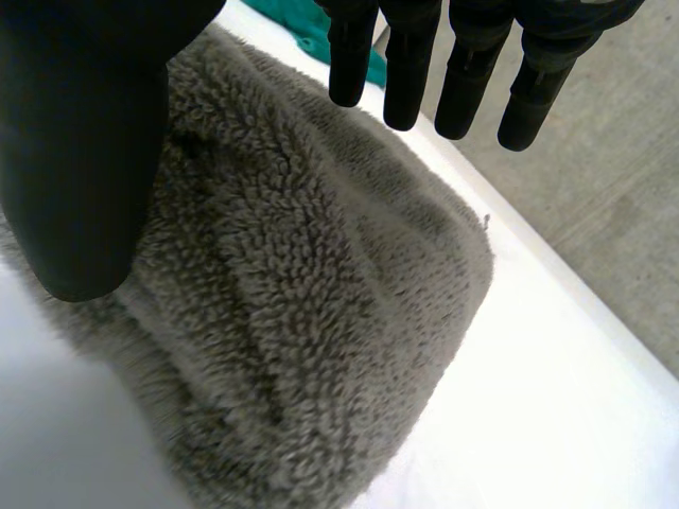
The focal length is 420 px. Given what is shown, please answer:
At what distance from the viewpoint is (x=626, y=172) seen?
1.946 feet

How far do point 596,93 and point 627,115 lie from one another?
0.185ft

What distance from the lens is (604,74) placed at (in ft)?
2.030

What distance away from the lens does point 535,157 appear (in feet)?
2.229

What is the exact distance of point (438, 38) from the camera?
2.666 feet

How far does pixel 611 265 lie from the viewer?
0.600 m

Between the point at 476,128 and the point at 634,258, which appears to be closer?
the point at 634,258

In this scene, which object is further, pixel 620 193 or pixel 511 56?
pixel 511 56

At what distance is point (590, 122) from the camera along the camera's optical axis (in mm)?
628

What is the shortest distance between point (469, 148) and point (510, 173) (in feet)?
0.302

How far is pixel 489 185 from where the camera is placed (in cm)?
71.9

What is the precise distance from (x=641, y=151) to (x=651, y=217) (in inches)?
3.79

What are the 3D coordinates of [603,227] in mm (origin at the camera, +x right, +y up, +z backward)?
(393, 35, -610)

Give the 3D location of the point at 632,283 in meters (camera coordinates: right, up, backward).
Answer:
(0.417, -0.046, -0.581)

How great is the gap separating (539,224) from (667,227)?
16.4cm

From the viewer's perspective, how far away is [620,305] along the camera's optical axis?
0.589 metres

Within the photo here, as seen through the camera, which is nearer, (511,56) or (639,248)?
(639,248)

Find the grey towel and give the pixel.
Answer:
(319, 319)
